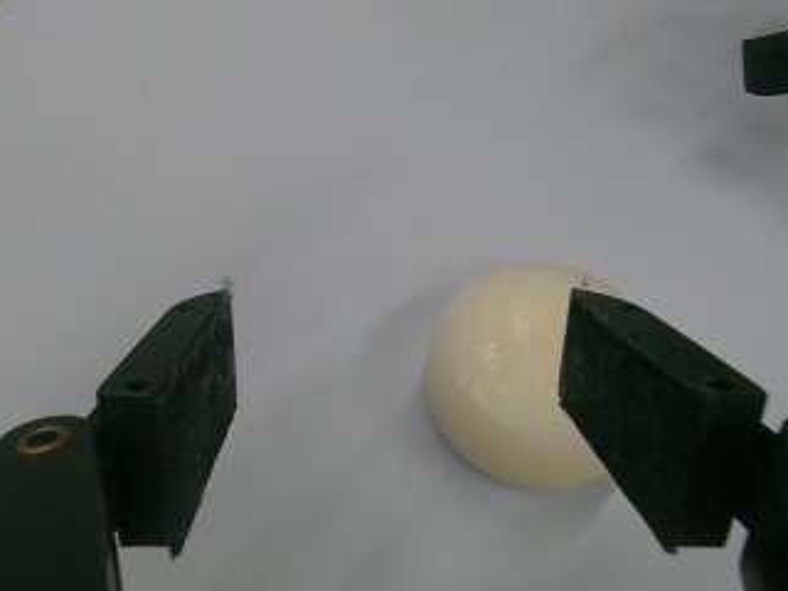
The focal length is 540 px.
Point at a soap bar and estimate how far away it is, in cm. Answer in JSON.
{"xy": [496, 350], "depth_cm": 15.0}
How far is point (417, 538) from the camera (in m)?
0.155
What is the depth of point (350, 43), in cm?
29.5
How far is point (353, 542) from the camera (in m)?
0.154
